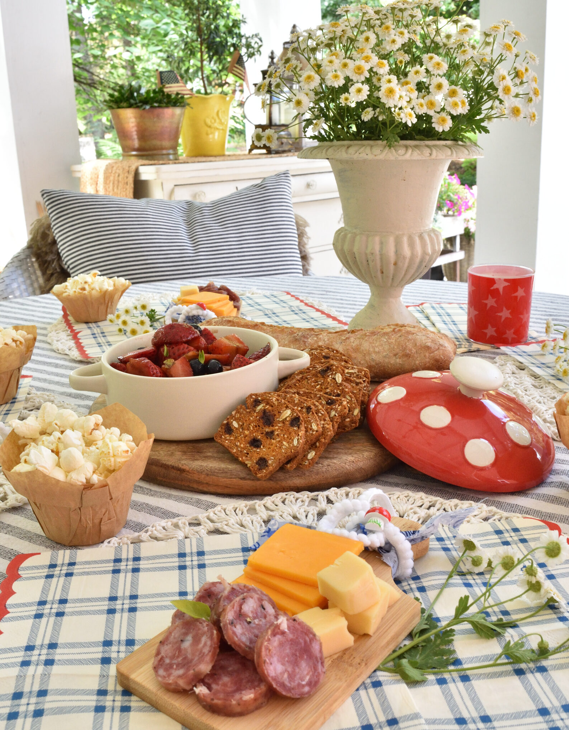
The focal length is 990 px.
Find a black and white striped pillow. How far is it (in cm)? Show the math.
Location: (177, 234)
Endpoints: (55, 234), (295, 234)
Size in pixels = 295 − 55 = 240 px
Real size ≈ 53.4 cm
Distance = focal length × real size / size in pixels = 990 × 53.4 / 240 = 220.3 cm
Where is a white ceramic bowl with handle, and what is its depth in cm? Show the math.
Location: (187, 392)
Endpoints: (74, 388), (308, 364)
Size in pixels = √((308 − 74)² + (388 − 364)²) = 235 px
Real size ≈ 25.7 cm
Distance = focal length × real size / size in pixels = 990 × 25.7 / 235 = 108.3 cm
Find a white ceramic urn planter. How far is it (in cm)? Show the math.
Location: (387, 215)
Endpoints: (378, 325), (394, 145)
Size in pixels = √((394 − 378)² + (325 − 145)²) = 181 px
Real size ≈ 23.8 cm
Distance = focal length × real size / size in pixels = 990 × 23.8 / 181 = 130.2 cm
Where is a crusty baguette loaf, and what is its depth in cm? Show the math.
Location: (365, 345)
Endpoints: (207, 323), (452, 356)
Size in pixels = √((452 − 207)² + (356 − 323)²) = 247 px
Real size ≈ 30.7 cm
Distance = focal length × real size / size in pixels = 990 × 30.7 / 247 = 123.0 cm
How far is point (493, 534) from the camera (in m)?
0.943
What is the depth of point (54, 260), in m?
2.289
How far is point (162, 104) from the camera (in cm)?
275.3
